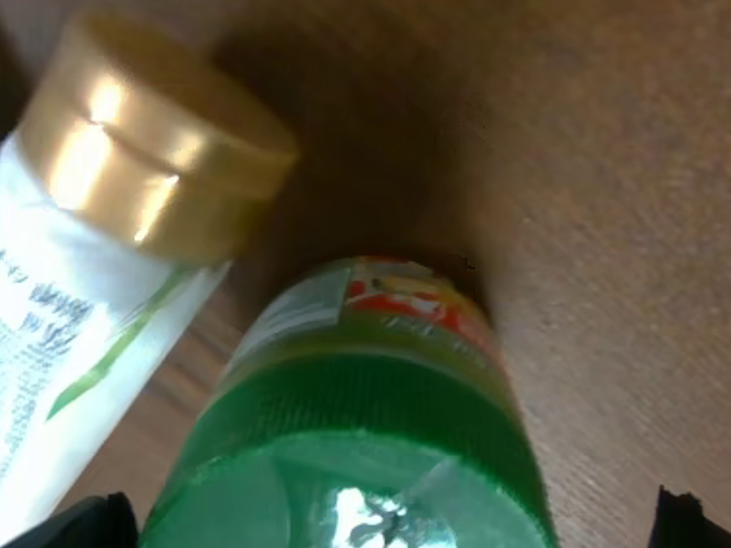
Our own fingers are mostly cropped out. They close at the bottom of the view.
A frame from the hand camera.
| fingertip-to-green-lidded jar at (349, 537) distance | 0.2 in. |
